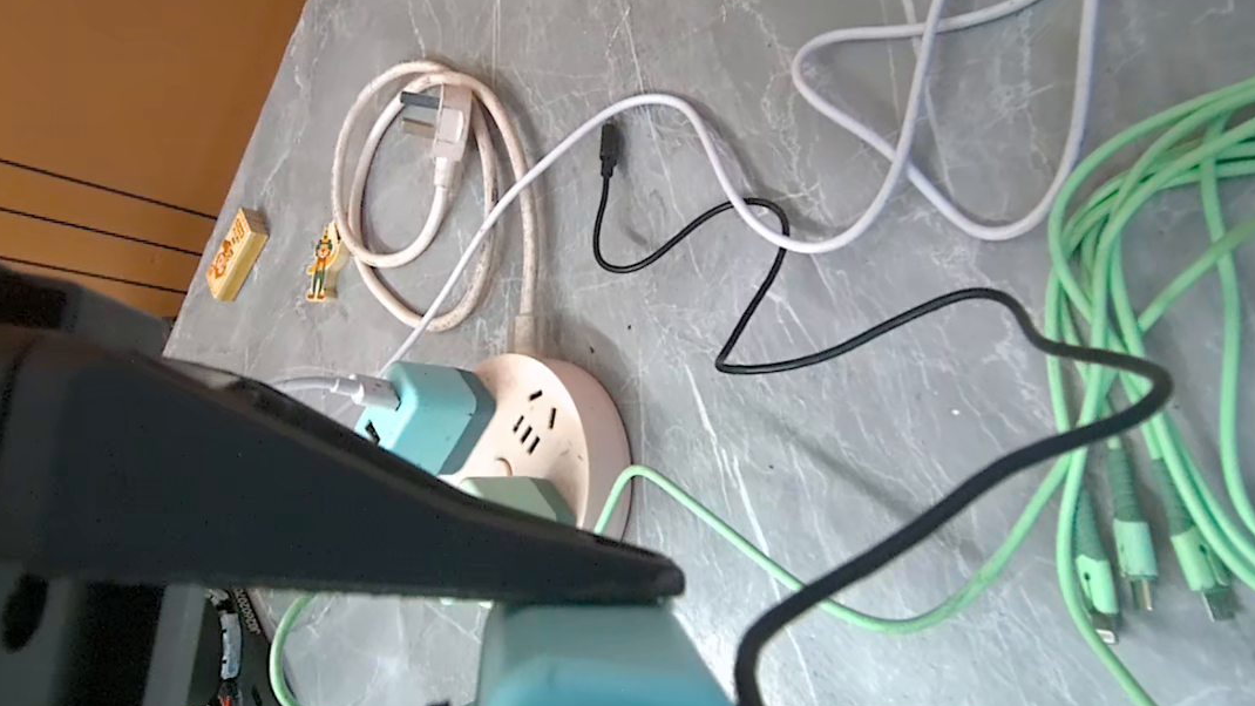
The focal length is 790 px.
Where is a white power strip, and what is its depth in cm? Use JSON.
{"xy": [554, 436], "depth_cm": 32.2}
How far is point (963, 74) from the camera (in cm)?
26.9
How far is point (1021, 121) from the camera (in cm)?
25.5
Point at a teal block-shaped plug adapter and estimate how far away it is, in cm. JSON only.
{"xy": [428, 430], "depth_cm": 32.4}
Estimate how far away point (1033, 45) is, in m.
0.256
